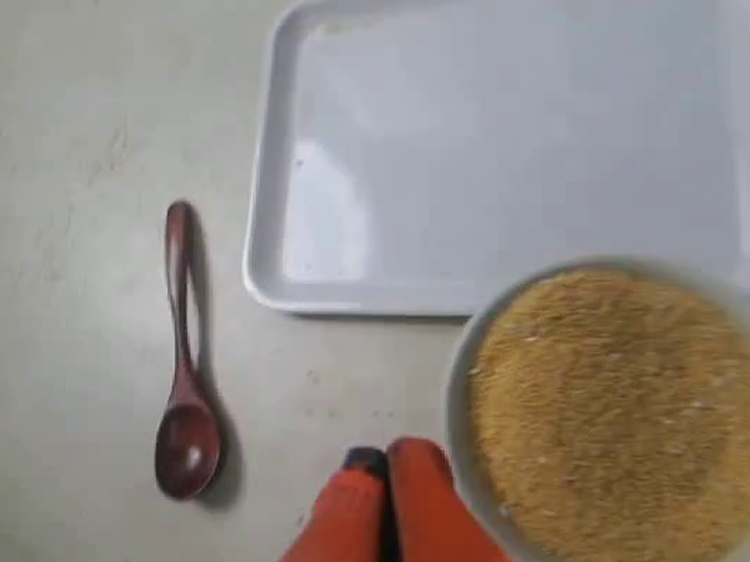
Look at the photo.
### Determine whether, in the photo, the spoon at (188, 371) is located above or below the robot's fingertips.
In the photo, the spoon at (188, 371) is above the robot's fingertips.

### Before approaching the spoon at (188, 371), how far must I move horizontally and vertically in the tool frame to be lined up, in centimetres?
It's 10.4 cm left and 9.0 cm down in the gripper's frame.

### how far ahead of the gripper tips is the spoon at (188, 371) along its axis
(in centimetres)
Something like 24.6 cm.

